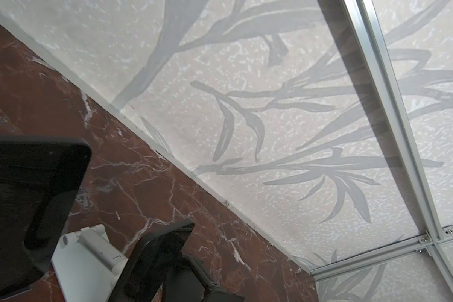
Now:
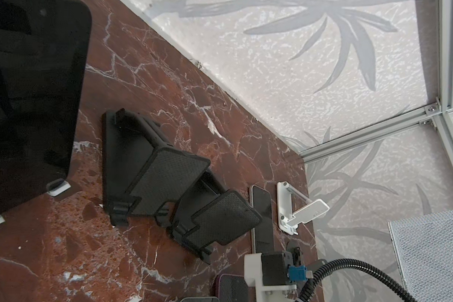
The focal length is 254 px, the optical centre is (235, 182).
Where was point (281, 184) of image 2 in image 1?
out of view
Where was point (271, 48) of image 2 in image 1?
[283, 193]
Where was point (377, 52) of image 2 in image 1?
[367, 197]
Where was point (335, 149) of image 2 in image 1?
[343, 270]
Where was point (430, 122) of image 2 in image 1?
[425, 250]
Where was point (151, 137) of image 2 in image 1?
[201, 277]
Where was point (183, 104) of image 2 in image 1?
[216, 239]
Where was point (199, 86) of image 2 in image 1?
[228, 222]
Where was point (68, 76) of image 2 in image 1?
[173, 254]
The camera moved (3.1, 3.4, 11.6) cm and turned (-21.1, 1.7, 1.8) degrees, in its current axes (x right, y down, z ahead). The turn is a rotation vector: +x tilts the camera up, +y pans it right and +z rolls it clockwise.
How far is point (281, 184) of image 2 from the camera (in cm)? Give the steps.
In image 1: out of view, so can't triangulate
Depth by eye ~ 61.0 cm
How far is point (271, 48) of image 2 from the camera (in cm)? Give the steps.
In image 1: (283, 193)
Lens distortion: small, but non-square pixels can throw off triangulation
Depth by eye ~ 49.5 cm
